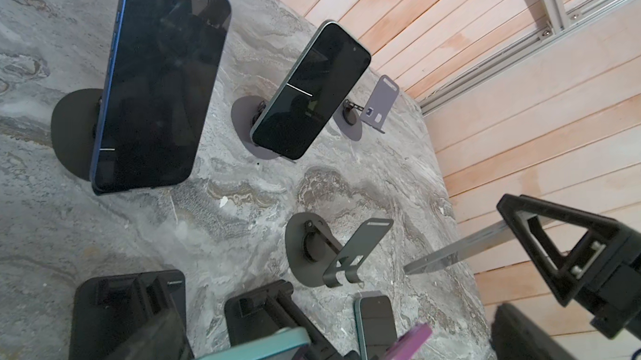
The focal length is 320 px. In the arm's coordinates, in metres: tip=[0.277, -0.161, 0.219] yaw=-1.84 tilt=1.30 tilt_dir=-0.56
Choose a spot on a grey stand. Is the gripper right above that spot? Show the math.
Grey stand: at (379, 98)
Going straight down, the gripper lands at: (235, 346)
Error right in the image ≈ 0.222 m
Error up in the image ≈ 0.357 m
Image right, in the arm's axes = (cos(yaw), sin(yaw)) = (cos(-1.84), sin(-1.84)) = (-0.266, -0.964)
Image up, in the arm's axes = (-sin(yaw), cos(yaw)) = (0.964, -0.266)
Move = error right × image right + error up × image up = 0.222 × (-0.266, -0.964) + 0.357 × (0.964, -0.266) = (0.285, -0.309) m
New position = tip + move = (0.277, -0.161) + (0.285, -0.309) = (0.562, -0.470) m
Length of the move = √(0.285² + (-0.309)²) = 0.420 m
Lined up (within 0.02 m)? 0.420 ≥ 0.02, so no
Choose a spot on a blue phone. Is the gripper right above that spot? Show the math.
Blue phone: at (162, 76)
Going straight down, the gripper lands at: (235, 346)
Error right in the image ≈ -0.060 m
Error up in the image ≈ 0.145 m
Image right, in the arm's axes = (cos(yaw), sin(yaw)) = (cos(-1.84), sin(-1.84)) = (-0.266, -0.964)
Image up, in the arm's axes = (-sin(yaw), cos(yaw)) = (0.964, -0.266)
Move = error right × image right + error up × image up = -0.060 × (-0.266, -0.964) + 0.145 × (0.964, -0.266) = (0.156, 0.019) m
New position = tip + move = (0.277, -0.161) + (0.156, 0.019) = (0.433, -0.142) m
Length of the move = √(0.156² + 0.019²) = 0.157 m
Lined up (within 0.02 m)? 0.157 ≥ 0.02, so no
